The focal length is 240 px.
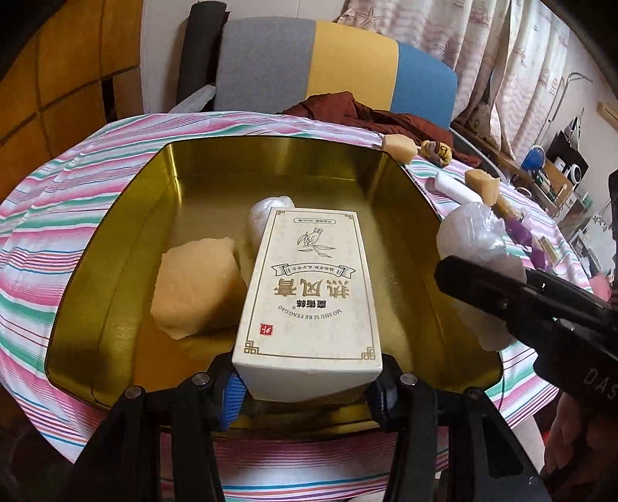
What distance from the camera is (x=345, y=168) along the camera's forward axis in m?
0.273

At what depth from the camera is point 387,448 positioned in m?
0.114

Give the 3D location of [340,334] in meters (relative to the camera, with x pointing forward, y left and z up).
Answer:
(0.081, -0.013, -0.023)

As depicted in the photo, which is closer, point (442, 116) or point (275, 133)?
point (275, 133)

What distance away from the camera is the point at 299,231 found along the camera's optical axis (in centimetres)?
11.8

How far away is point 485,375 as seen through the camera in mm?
109

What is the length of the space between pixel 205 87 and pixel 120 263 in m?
0.937

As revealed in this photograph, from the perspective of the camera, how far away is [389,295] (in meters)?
0.186

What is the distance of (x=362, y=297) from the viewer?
0.091m

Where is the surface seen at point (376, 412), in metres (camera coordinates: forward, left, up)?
(0.070, -0.026, -0.050)

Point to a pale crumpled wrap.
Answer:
[264, 214]

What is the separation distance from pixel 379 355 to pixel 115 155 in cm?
48.4

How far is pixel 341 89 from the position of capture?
759mm

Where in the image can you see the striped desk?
(50, 216)

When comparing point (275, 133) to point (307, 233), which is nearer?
point (307, 233)

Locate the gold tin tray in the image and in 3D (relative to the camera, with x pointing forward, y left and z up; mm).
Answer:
[115,239], at (149, 155, 25)

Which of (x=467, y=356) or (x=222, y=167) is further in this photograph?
(x=222, y=167)

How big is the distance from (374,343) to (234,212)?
7.58 inches

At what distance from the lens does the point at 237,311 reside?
0.449 ft

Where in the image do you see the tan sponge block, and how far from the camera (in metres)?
(197, 288), 0.125 metres

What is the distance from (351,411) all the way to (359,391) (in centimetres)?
5.2
